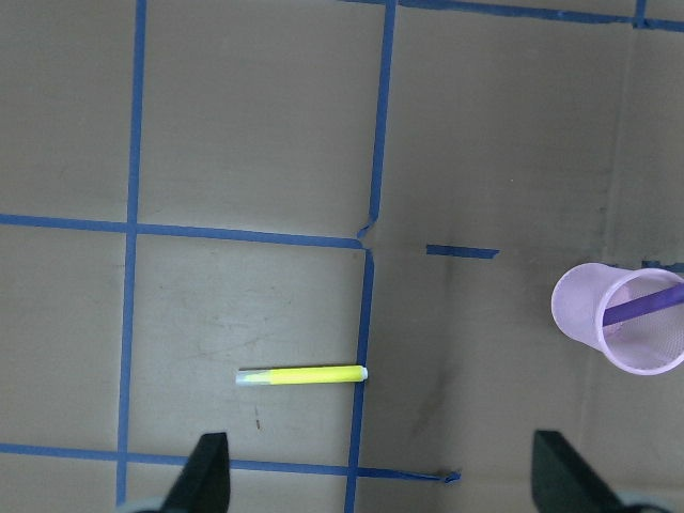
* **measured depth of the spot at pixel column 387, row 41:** 19.0 inches
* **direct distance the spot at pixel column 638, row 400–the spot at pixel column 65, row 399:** 23.5 inches
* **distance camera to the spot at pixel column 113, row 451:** 20.1 inches
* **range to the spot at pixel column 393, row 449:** 20.4 inches
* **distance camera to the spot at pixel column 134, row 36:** 18.8 inches
